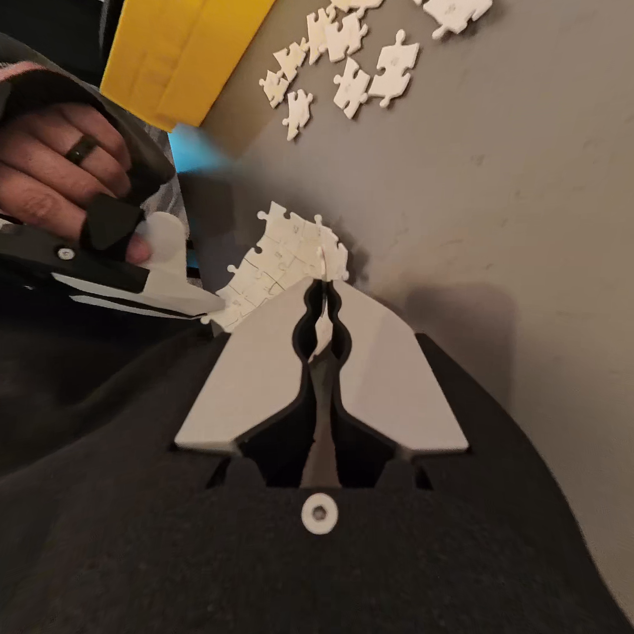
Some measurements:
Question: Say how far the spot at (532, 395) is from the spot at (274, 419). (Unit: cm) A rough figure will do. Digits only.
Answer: 11

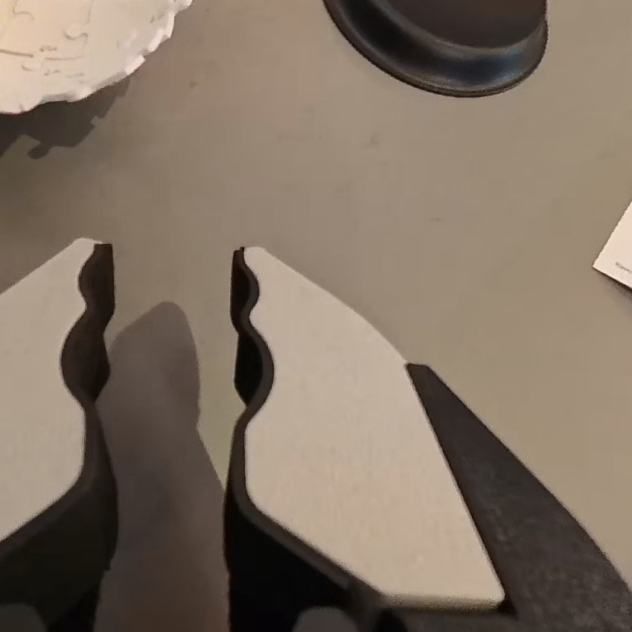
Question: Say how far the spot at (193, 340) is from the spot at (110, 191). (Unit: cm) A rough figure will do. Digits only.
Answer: 5

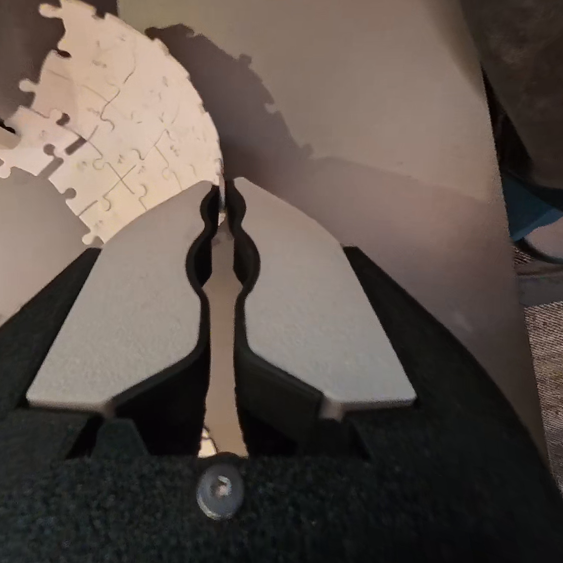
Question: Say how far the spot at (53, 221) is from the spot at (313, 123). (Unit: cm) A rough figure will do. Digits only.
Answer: 15

